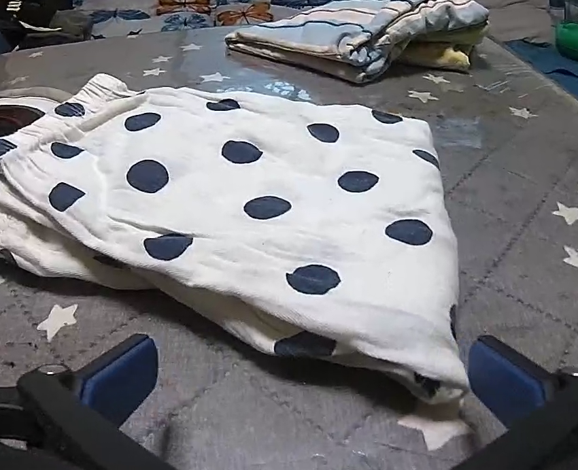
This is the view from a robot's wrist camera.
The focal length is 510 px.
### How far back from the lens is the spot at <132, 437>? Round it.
16 cm

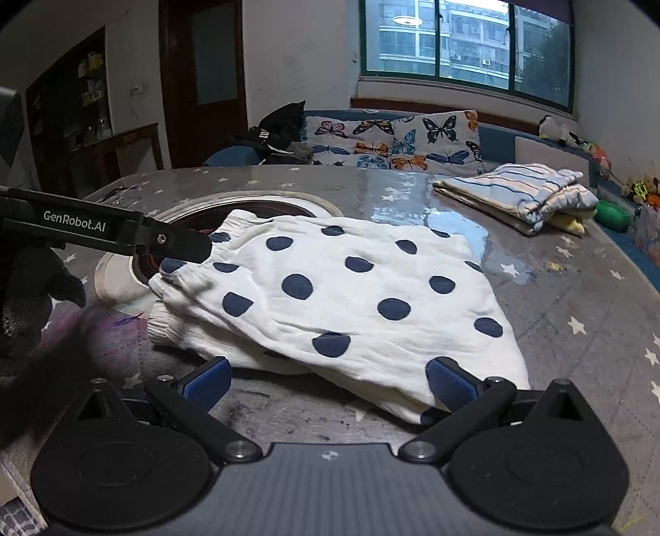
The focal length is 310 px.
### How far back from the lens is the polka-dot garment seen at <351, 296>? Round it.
19 cm

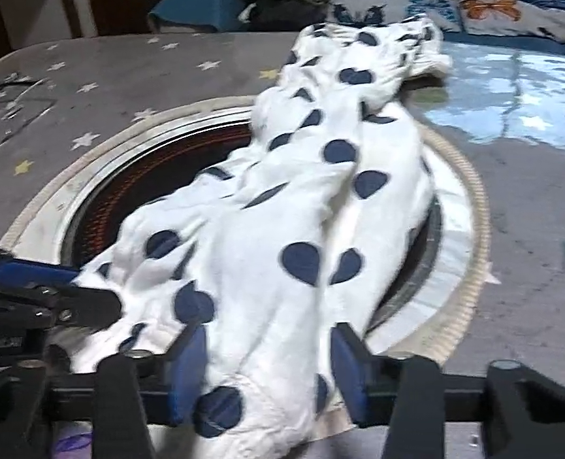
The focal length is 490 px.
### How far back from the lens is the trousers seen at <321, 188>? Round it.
22 cm

